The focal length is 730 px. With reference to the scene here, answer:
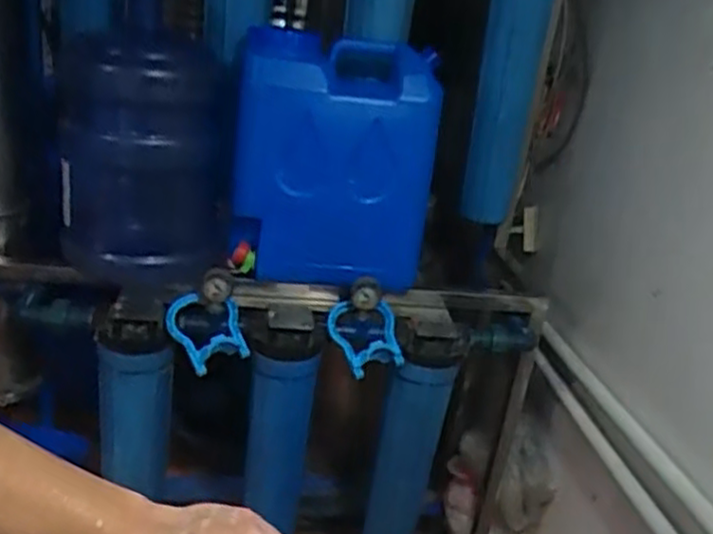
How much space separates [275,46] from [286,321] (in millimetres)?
429

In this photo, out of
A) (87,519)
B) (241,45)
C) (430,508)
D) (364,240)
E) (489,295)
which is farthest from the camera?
(430,508)

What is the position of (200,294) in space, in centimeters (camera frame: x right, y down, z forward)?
(-24.8, 4.5, 116.7)

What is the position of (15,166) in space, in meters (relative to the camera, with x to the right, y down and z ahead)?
(-0.539, -0.160, 1.159)

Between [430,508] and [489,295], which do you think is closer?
[489,295]

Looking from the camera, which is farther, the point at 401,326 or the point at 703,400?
the point at 703,400

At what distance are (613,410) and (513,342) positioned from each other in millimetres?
202

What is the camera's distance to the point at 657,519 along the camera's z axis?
42.71 inches

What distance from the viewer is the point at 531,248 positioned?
1625 mm

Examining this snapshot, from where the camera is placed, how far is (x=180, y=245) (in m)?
1.175

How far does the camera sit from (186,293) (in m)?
1.181

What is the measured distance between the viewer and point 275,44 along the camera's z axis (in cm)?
112.2

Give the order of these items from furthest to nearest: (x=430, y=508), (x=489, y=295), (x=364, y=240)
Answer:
(x=430, y=508) > (x=489, y=295) > (x=364, y=240)

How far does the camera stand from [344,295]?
1247 mm

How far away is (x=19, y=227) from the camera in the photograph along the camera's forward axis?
1205 mm

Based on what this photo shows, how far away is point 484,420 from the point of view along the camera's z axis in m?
1.702

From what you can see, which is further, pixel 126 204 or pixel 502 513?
pixel 502 513

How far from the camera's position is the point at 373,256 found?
1.206 meters

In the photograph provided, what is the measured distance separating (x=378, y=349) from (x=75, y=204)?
52.0 centimetres

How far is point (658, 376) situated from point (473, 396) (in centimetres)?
40.2

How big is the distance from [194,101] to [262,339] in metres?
0.384

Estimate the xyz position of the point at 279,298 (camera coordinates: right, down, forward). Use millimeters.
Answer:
(-133, 55, 1263)

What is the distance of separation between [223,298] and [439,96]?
458mm
